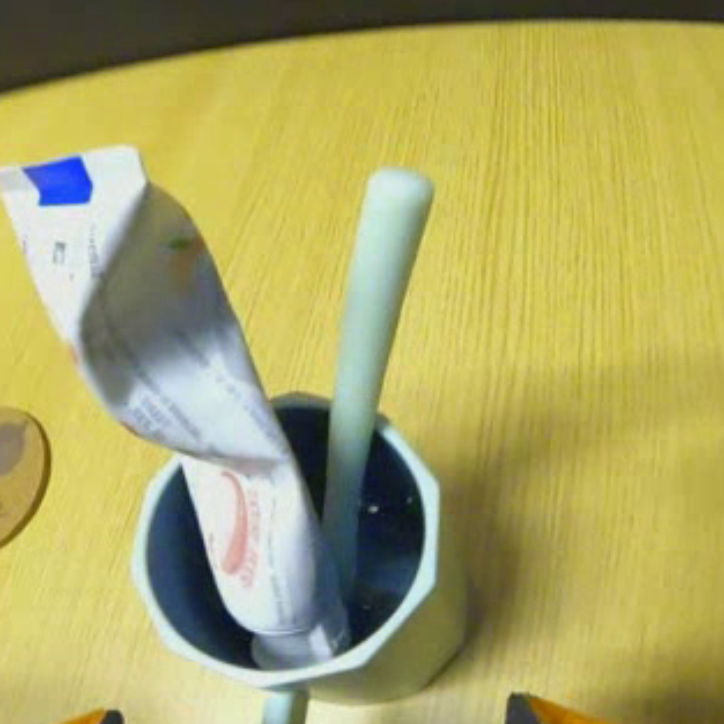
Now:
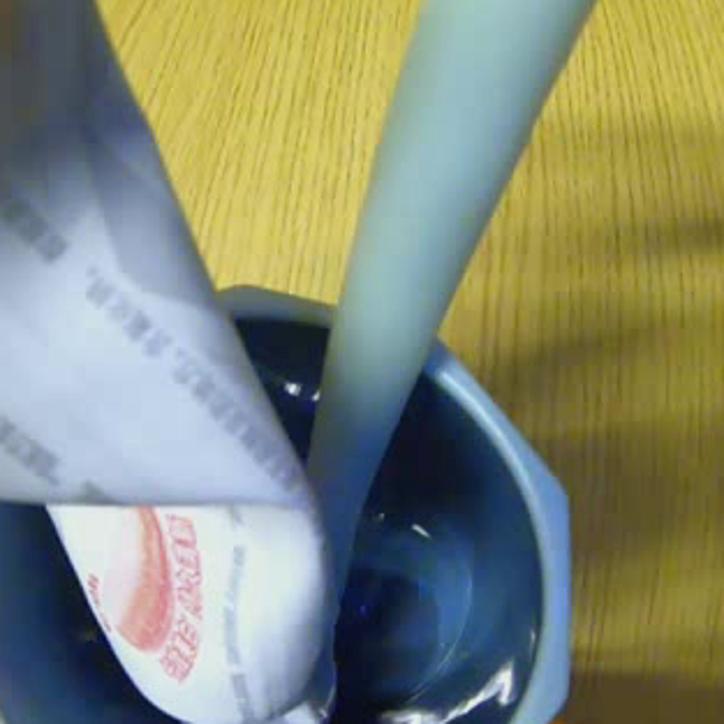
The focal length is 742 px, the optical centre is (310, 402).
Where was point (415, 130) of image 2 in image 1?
[351, 330]
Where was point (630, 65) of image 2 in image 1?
[604, 239]
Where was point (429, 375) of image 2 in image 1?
[378, 441]
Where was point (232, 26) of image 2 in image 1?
[320, 222]
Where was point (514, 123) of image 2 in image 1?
[389, 326]
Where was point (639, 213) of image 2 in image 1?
[598, 354]
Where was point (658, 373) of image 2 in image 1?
[602, 466]
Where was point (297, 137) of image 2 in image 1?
hidden
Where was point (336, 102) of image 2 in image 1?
hidden
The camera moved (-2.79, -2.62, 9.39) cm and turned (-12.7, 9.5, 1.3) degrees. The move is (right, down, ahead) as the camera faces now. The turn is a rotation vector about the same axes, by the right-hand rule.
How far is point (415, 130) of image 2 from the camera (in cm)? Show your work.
Same point in image 1: (351, 330)
Lens distortion: too large to triangulate
Depth ≈ 6.3 cm
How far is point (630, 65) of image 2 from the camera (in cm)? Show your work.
Same point in image 1: (604, 239)
Lens distortion: too large to triangulate
Depth ≈ 21.1 cm
